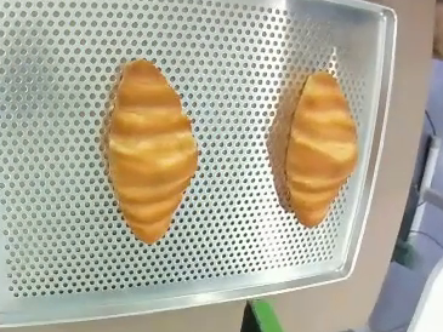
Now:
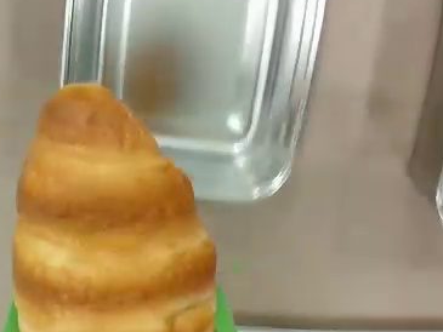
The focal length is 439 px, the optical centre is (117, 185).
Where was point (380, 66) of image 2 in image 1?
out of view
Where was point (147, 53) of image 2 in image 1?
out of view
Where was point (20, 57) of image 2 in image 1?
out of view
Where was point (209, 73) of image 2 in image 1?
out of view
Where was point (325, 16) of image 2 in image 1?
out of view
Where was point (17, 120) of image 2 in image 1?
out of view
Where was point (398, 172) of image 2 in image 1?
out of view
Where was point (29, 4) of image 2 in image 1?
out of view
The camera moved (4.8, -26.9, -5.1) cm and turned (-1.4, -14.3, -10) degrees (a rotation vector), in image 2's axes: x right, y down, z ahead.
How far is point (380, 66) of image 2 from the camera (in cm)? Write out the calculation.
Same point in image 1: out of view, so can't triangulate
Estimated depth ≈ 25.2 cm
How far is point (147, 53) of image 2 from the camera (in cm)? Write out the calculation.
Same point in image 1: out of view, so can't triangulate
Estimated depth ≈ 26.2 cm
